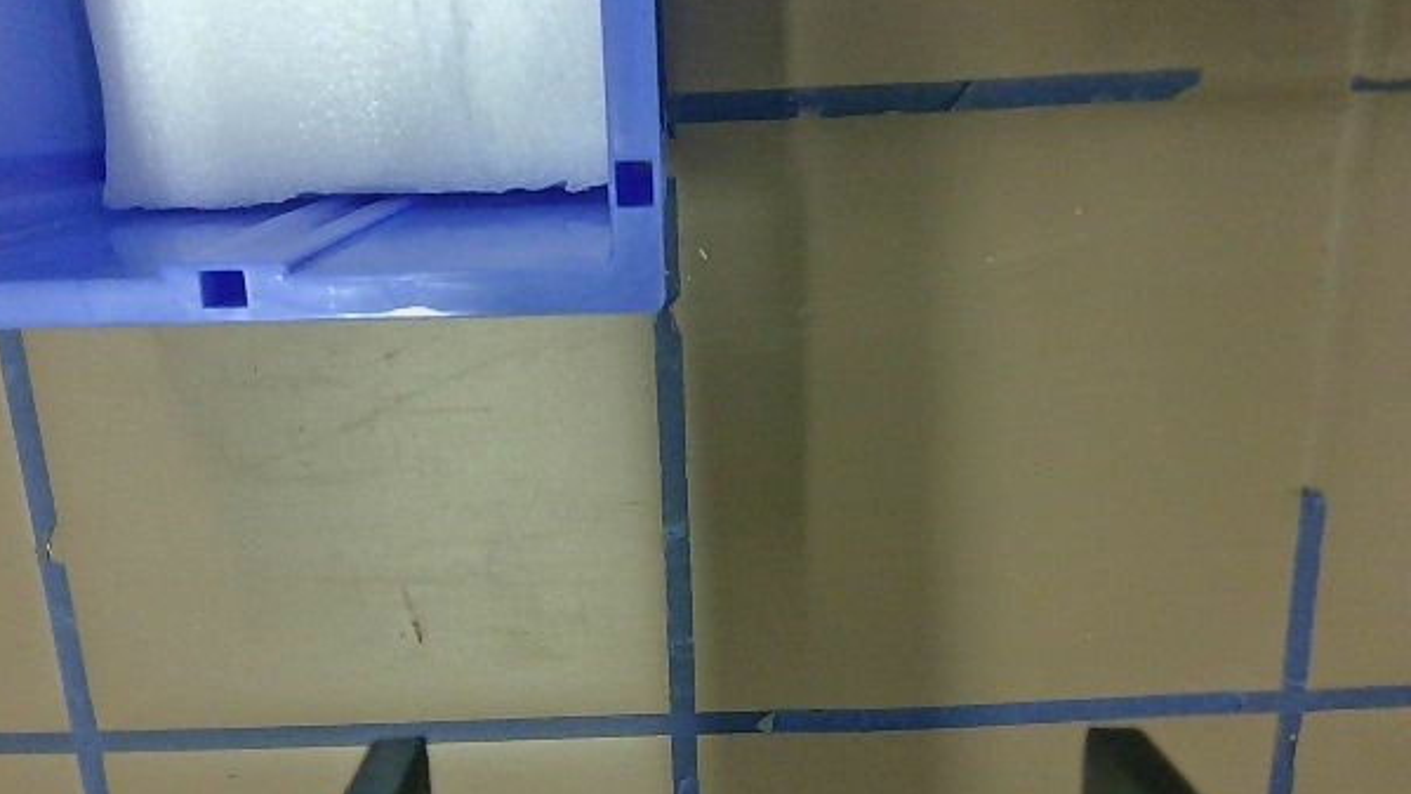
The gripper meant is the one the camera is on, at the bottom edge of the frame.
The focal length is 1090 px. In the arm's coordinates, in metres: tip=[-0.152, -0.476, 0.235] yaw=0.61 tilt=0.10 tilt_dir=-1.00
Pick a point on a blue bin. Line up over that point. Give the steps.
Blue bin: pixel (10, 234)
Where the gripper would land: (704, 384)
Offset right in the picture: about -0.197 m
Offset up in the picture: about 0.066 m
Picture right, in the arm's axes = (cos(yaw), sin(yaw)) = (cos(0.61), sin(0.61)) = (0.820, 0.573)
Picture up, in the arm's axes = (-sin(yaw), cos(yaw)) = (-0.573, 0.820)
Move = offset right * picture right + offset up * picture up = -0.197 * (0.820, 0.573) + 0.066 * (-0.573, 0.820) = (-0.199, -0.059) m
New position = tip + move = (-0.152, -0.476) + (-0.199, -0.059) = (-0.351, -0.535) m
Length of the move = sqrt((-0.199)^2 + (-0.059)^2) = 0.208 m
Lined up already (within 0.02 m)? 0.208 >= 0.02, so no
